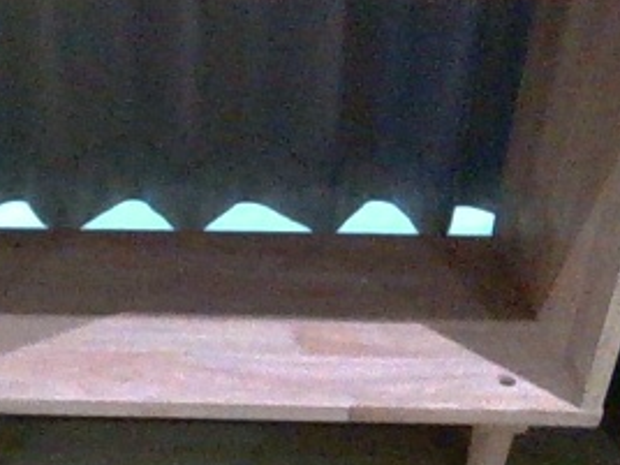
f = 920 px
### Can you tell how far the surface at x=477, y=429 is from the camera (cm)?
80.3 centimeters or so.

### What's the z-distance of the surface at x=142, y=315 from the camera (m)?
Approximately 0.852 meters.

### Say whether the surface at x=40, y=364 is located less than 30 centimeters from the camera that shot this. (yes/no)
no

